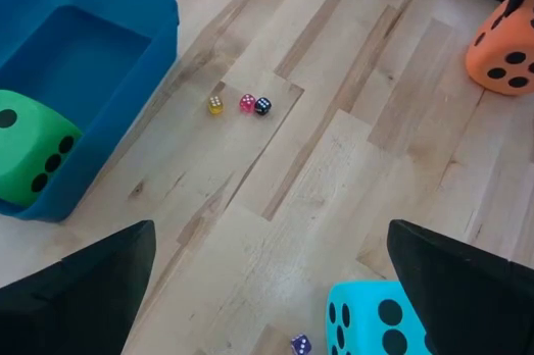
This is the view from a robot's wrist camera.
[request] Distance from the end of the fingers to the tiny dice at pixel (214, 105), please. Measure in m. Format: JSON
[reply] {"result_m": 0.268}
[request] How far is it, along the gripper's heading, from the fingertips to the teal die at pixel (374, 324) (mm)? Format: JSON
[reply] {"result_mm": 78}
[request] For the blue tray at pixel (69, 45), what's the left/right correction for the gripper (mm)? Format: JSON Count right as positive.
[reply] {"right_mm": -215}
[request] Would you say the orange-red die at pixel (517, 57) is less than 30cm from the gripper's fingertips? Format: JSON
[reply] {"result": false}
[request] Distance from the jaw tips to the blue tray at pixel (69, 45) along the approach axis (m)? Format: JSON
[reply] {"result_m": 0.316}
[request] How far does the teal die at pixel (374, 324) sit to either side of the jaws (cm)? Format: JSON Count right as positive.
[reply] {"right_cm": 7.8}
